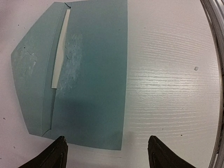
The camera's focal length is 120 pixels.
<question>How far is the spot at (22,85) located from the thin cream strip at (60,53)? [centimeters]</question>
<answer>8.2 centimeters</answer>
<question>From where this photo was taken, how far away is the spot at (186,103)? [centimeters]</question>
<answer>13.3 centimeters</answer>
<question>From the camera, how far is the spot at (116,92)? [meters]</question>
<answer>0.141 meters</answer>
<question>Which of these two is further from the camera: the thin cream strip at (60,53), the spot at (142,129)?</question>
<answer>the thin cream strip at (60,53)</answer>
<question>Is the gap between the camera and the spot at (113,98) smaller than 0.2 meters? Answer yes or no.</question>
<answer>yes</answer>
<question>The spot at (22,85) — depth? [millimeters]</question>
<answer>153 millimeters</answer>
